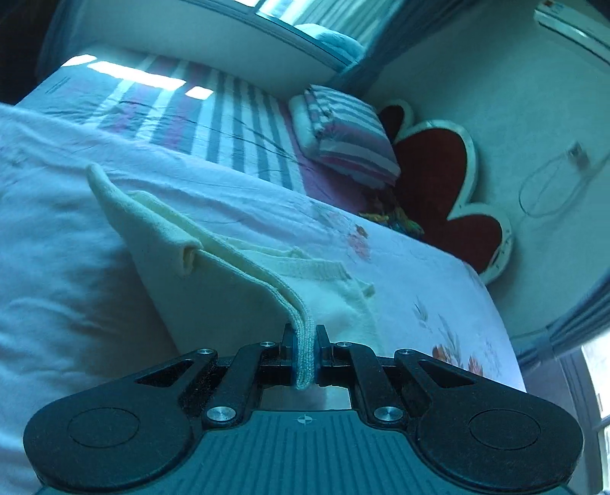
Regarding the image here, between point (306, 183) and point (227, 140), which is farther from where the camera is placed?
point (306, 183)

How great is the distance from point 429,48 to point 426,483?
7.389 ft

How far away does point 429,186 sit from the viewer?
144.4cm

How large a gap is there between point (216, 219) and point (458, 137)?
4.932ft

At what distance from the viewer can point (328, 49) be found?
1516 millimetres

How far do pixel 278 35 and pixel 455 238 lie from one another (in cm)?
155.7

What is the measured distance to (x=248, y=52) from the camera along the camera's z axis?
1.36m

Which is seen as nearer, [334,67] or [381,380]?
[381,380]

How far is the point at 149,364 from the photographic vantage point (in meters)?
0.20

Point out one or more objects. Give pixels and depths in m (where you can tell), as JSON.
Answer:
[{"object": "bedspread", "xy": [56, 247]}, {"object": "sweater", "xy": [228, 273], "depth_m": 0.167}]

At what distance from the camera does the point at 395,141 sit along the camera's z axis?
167.7cm

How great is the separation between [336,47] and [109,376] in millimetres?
2370

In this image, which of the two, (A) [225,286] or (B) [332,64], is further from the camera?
(B) [332,64]

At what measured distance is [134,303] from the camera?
225 millimetres

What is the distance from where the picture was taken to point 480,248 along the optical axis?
118.0cm

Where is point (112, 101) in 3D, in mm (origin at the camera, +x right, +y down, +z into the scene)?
(-722, -611, 748)

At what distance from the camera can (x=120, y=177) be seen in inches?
11.04

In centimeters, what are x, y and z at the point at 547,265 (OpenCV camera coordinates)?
(108.5, 0.4, 94.4)
